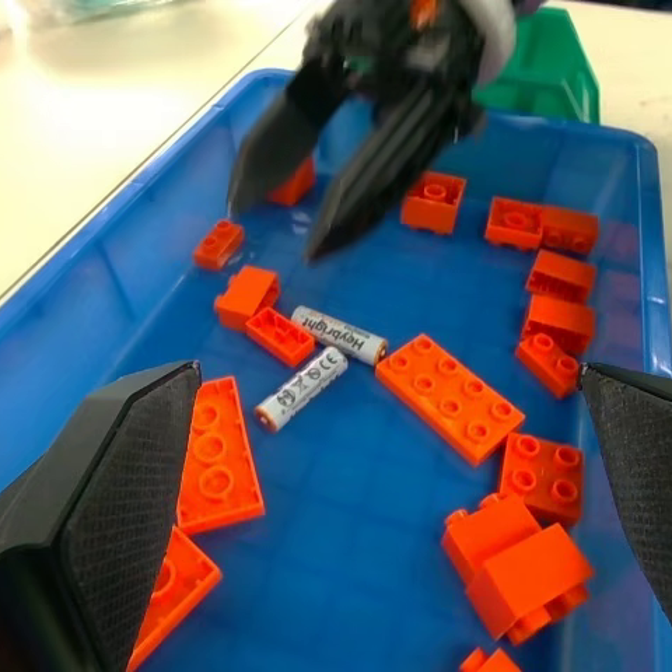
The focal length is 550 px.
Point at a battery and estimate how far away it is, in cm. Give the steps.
Position in the image: (329, 364)
Edges: (263, 421), (342, 355)
Apparent size = √((342 - 263)² + (421 - 355)²) = 103 px
True size ≈ 4.5 cm
Depth = focal length · true size / apparent size = 550 · 4.5 / 103 = 24.0 cm
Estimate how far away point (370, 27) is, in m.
0.19
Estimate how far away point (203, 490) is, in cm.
19.8
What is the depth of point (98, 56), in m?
0.49
